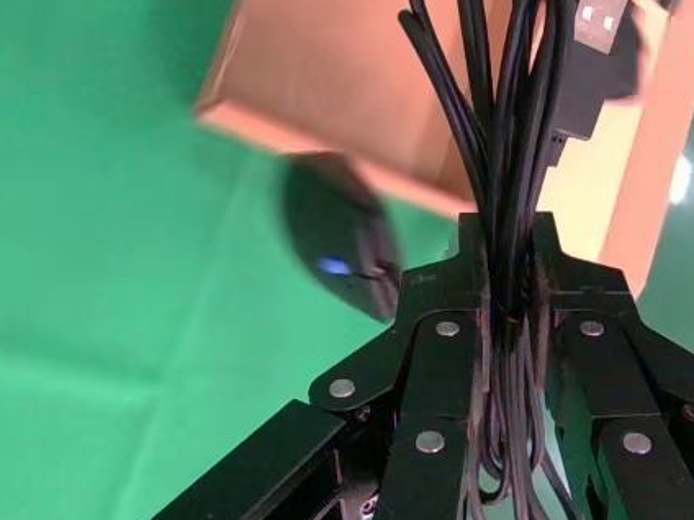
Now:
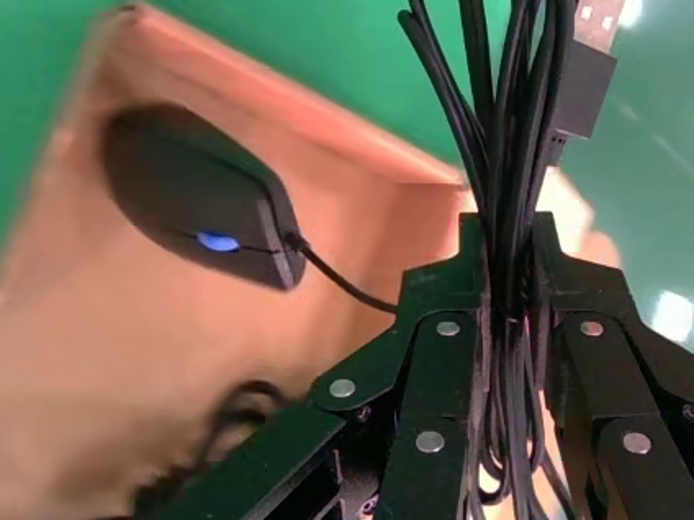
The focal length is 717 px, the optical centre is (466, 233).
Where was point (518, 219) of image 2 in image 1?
on the gripper
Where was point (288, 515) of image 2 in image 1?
on the gripper
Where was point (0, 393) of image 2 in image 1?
[273, 48]
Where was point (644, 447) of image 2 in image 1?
on the gripper
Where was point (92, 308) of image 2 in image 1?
[323, 0]
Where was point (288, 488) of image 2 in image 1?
on the gripper
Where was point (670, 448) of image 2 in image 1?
on the gripper
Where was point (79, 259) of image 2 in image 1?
out of view
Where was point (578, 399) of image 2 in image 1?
on the gripper
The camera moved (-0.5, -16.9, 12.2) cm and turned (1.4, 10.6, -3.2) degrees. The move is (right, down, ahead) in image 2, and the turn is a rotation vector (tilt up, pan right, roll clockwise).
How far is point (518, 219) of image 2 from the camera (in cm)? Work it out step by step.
In image 1: it moves with the camera, so can't triangulate
Depth by eye ≈ 14.1 cm
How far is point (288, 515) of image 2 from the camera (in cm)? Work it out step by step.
In image 1: it moves with the camera, so can't triangulate
Depth by eye ≈ 8.8 cm
